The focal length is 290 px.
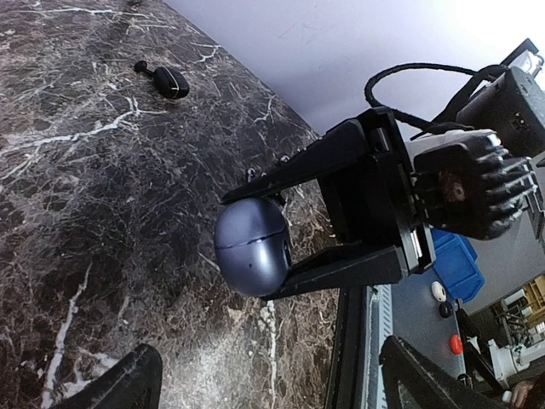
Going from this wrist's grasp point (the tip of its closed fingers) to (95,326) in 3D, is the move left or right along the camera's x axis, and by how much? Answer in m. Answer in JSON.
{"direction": "left", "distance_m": 0.113}

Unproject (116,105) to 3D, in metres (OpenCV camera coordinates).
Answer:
(-0.163, -0.110, 0.279)

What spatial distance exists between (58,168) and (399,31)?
27.45 inches

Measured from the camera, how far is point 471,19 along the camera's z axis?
1.532ft

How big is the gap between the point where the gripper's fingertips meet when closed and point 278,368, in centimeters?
16.6

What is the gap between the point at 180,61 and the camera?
430mm

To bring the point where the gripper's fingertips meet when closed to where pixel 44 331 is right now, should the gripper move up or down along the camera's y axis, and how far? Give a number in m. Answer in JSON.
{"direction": "down", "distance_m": 0.022}

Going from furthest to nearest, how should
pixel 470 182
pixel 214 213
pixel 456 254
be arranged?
1. pixel 456 254
2. pixel 214 213
3. pixel 470 182

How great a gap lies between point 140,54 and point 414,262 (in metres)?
0.429

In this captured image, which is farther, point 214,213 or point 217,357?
point 214,213

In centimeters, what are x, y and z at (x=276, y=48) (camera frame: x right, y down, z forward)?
(2.7, -38.1, 64.4)

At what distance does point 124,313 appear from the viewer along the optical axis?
0.176 meters

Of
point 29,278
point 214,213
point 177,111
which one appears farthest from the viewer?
point 177,111

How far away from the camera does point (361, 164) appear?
15.9cm

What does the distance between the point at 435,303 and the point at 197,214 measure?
0.598 m

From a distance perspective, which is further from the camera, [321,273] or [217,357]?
[217,357]

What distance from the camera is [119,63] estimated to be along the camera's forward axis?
1.054ft

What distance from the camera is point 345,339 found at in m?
0.313

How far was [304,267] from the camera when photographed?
0.572ft

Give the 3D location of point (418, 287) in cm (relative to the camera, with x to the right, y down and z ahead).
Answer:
(32.9, 17.6, 55.4)

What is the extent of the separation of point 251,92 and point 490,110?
1.536 feet

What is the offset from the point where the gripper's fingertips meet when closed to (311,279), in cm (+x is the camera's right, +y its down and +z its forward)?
(2.1, -1.7, 5.0)

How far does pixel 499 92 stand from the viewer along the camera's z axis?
0.129 m

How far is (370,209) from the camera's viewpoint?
163 mm

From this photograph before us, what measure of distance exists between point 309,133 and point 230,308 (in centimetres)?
47.3

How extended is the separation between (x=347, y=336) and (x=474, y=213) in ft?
0.916
